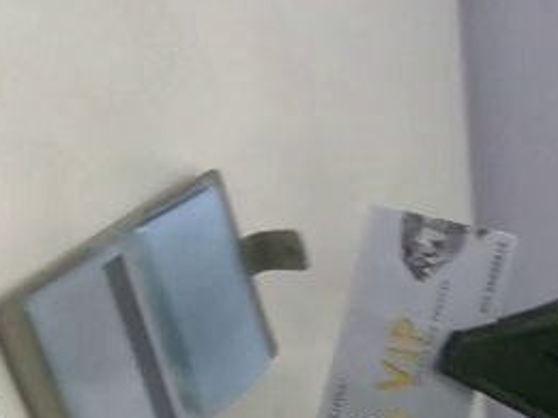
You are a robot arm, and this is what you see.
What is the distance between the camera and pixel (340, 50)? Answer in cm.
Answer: The camera is 59.6cm from pixel (340, 50).
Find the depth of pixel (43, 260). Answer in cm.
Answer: Approximately 32.4cm.
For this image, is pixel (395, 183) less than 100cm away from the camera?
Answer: Yes
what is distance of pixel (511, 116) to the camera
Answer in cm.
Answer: The camera is 84.3cm from pixel (511, 116).
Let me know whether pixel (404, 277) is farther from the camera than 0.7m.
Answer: No
